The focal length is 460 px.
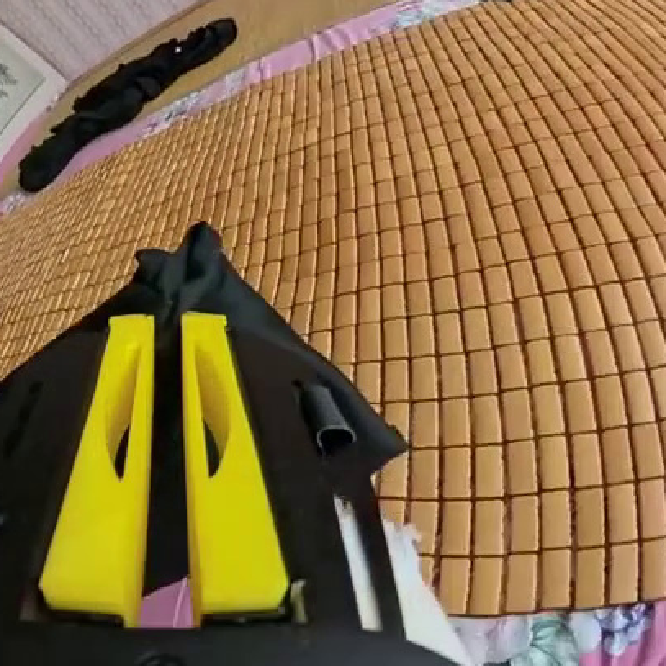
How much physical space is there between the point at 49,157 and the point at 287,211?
0.978 meters

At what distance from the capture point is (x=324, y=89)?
0.770m

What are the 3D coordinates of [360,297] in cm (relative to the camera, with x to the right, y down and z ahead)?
(3.0, -3.8, 49.9)

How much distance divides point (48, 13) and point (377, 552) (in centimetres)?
243.3

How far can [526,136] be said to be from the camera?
53.3 centimetres

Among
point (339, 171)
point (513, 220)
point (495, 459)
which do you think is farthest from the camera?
point (339, 171)

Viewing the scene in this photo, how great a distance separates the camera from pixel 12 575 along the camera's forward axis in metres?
0.048

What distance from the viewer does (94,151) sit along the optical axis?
1.079 meters

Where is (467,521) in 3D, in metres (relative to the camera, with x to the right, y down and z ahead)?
(0.111, 0.142, 0.348)

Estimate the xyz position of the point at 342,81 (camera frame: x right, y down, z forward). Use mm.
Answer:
(43, -440, 762)

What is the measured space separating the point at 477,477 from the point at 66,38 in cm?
236.1

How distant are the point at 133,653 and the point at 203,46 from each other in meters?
1.378

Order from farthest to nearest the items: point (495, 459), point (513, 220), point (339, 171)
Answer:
point (339, 171)
point (513, 220)
point (495, 459)

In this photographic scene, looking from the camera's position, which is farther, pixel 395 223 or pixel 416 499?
pixel 395 223

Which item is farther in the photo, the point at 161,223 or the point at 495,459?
the point at 161,223

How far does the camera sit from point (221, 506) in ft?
0.226

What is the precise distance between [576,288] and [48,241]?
1.004 meters

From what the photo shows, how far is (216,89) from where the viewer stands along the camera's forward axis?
3.177ft

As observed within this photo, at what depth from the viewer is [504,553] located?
0.326m

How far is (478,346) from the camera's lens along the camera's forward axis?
42.4 centimetres

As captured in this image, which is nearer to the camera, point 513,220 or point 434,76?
point 513,220

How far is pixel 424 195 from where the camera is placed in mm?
546

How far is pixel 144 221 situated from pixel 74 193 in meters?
0.385
